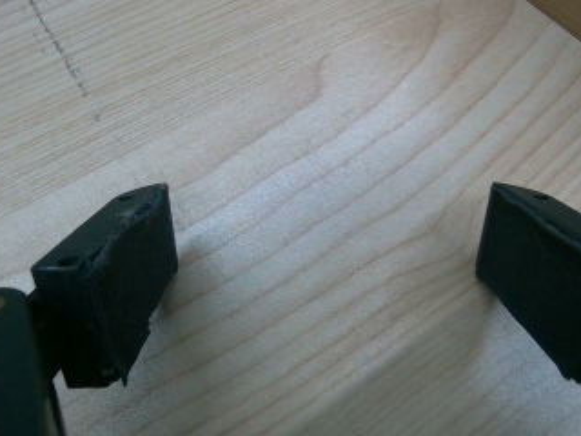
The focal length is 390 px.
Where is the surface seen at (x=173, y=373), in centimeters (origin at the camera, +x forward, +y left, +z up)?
(8.9, 2.6, -3.5)

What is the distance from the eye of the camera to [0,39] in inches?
5.24

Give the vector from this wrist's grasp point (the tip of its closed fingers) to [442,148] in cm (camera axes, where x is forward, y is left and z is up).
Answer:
(0.2, -3.1, 2.7)

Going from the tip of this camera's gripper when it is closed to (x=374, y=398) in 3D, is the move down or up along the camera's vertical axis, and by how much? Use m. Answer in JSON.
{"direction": "down", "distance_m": 0.034}

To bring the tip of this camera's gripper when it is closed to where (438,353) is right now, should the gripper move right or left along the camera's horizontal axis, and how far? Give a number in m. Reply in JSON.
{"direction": "right", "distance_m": 0.021}

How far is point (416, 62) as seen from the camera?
0.419ft

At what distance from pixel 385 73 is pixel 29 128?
110 mm

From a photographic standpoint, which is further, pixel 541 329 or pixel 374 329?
pixel 374 329

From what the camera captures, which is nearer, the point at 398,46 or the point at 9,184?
the point at 9,184

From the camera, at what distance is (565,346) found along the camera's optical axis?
0.065 metres

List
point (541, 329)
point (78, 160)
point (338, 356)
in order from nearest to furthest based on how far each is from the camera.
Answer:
point (541, 329) → point (338, 356) → point (78, 160)

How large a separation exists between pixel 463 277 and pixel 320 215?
0.040 meters

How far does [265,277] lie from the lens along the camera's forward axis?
0.099 meters

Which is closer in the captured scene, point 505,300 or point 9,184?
point 505,300

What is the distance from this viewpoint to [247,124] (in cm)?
11.8

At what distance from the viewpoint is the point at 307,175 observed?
0.111 m

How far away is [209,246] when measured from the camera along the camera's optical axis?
0.102 metres

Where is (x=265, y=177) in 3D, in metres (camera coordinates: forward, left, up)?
(0.110, 0.007, 0.011)

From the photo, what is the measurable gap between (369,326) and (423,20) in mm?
108

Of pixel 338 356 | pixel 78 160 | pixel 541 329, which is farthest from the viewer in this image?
pixel 78 160

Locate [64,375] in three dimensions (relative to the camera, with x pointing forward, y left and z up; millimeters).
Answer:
(64, 37, -26)

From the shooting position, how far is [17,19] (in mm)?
137

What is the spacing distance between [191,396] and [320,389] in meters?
0.029

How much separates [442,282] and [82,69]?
12.7 centimetres

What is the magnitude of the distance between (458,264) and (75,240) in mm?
86

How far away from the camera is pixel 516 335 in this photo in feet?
0.302

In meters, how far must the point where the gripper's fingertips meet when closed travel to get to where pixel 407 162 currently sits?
0.030
